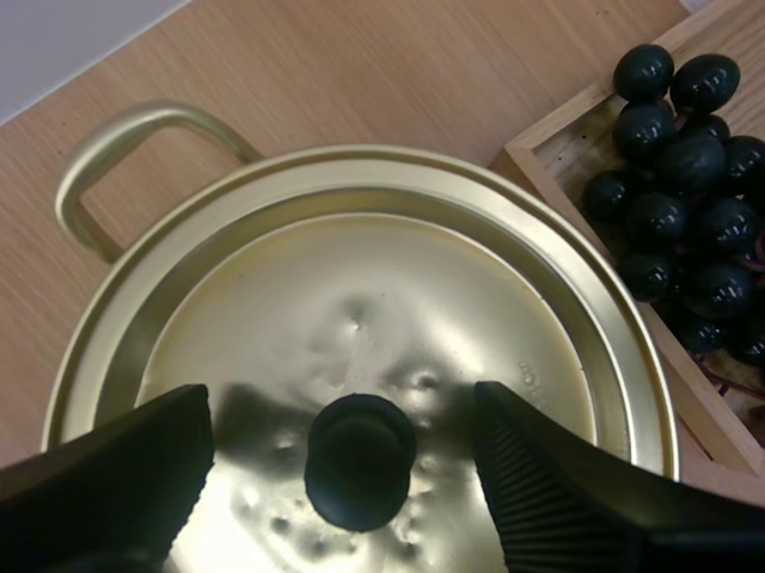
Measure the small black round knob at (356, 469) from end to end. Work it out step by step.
Real span ≈ 3.2 cm
Edges: (345, 528), (372, 395)
Span in the image = √((372 - 345)² + (528 - 395)²) = 136 px
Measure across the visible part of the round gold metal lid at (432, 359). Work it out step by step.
Real span ≈ 16.4 cm
Edges: (66, 359), (656, 359)
Span in the image = 656 - 66 = 590 px
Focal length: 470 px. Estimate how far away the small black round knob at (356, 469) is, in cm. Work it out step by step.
Distance = focal length × real span / span in the image = 470 × 3.2 / 136 = 11.1 cm
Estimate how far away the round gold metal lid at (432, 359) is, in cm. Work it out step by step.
Distance = focal length × real span / span in the image = 470 × 16.4 / 590 = 13.1 cm
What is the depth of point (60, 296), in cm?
20.3
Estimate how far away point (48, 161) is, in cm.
20.9
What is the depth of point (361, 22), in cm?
21.7
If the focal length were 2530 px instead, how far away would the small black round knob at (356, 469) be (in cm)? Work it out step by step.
Distance = focal length × real span / span in the image = 2530 × 3.2 / 136 = 59.5 cm
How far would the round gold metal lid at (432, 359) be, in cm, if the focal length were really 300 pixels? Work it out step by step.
Distance = focal length × real span / span in the image = 300 × 16.4 / 590 = 8.3 cm
